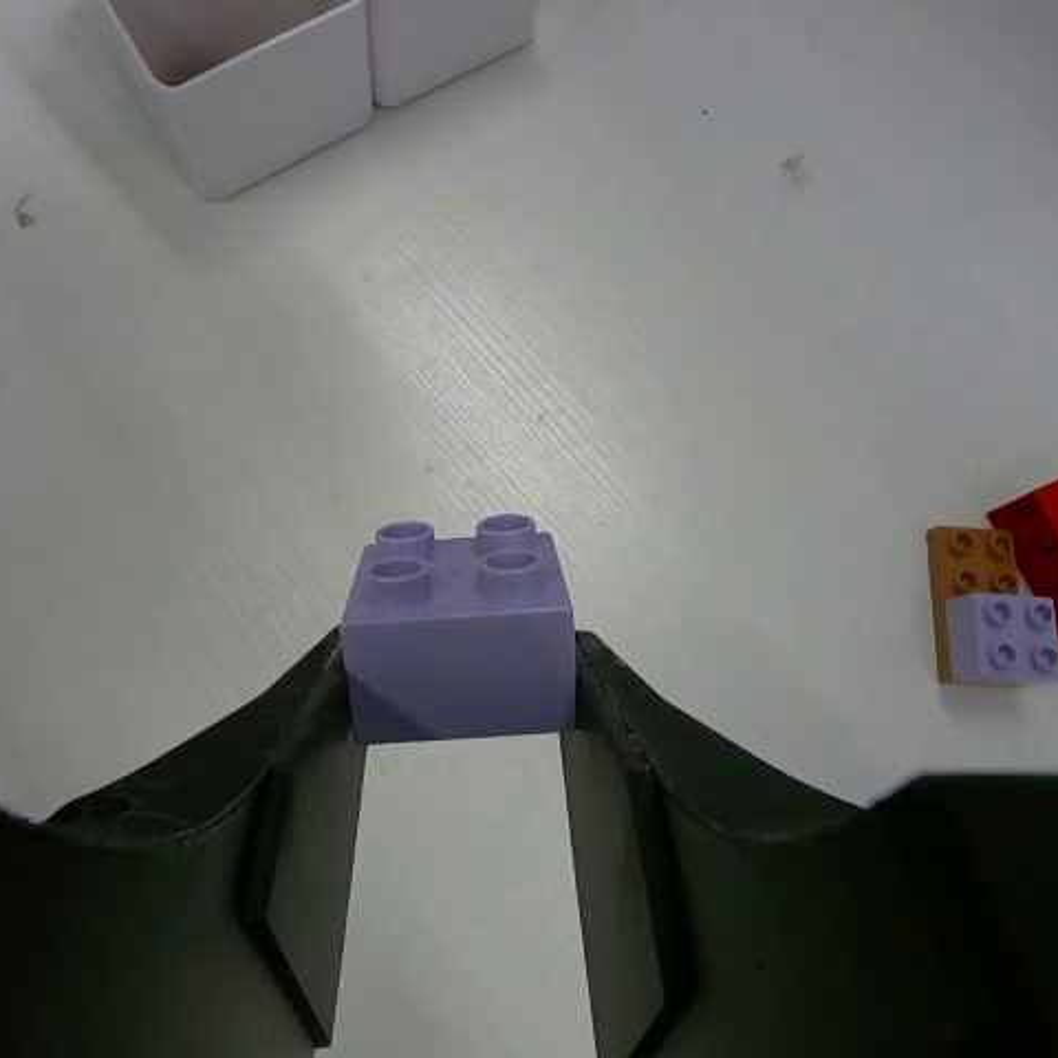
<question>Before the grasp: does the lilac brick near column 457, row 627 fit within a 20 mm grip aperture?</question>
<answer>No.</answer>
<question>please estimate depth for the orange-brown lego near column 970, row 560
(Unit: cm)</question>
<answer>The camera is 34.6 cm from the orange-brown lego near column 970, row 560.</answer>
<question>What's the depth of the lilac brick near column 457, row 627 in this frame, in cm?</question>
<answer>The camera is 11.5 cm from the lilac brick near column 457, row 627.</answer>
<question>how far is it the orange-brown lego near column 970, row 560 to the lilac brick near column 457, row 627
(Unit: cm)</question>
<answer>Somewhere around 30.9 cm.</answer>
